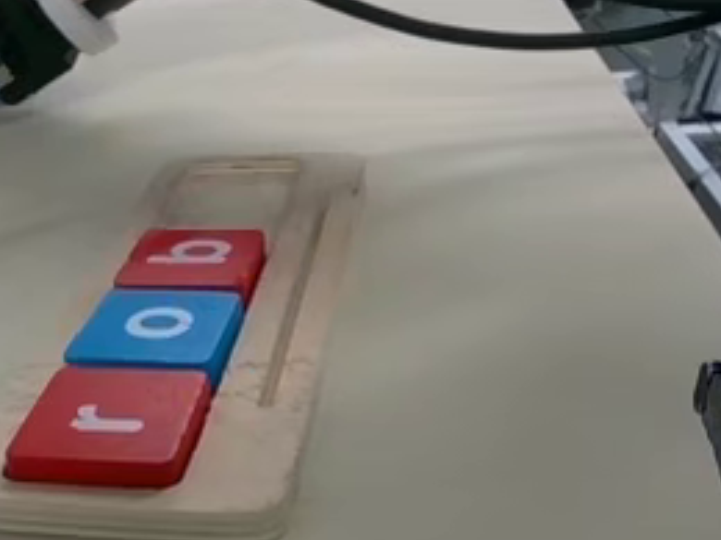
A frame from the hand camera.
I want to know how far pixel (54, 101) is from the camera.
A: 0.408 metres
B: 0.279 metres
A: 0.408 metres
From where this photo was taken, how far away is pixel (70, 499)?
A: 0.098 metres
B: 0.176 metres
B: 0.176 metres
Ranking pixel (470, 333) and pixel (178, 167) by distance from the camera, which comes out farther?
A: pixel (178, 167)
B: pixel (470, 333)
A: pixel (178, 167)
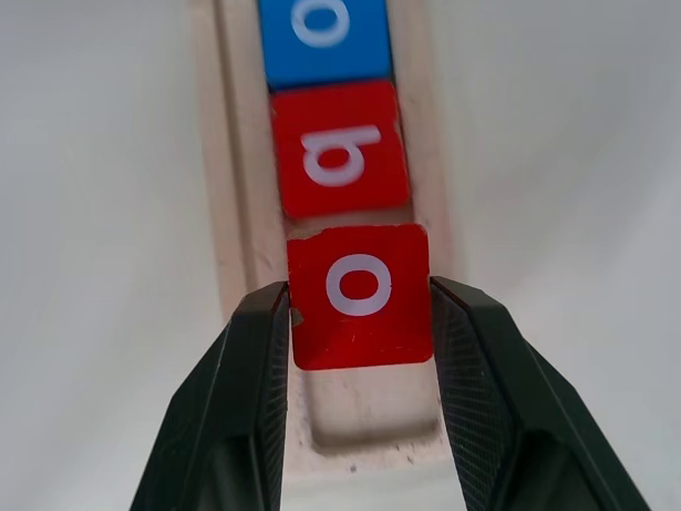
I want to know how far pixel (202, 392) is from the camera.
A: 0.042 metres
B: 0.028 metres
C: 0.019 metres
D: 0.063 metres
D: 0.063 metres
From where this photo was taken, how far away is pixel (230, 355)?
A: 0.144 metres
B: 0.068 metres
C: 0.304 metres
B: 0.068 metres
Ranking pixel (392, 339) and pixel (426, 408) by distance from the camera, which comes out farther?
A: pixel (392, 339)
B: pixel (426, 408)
B: pixel (426, 408)
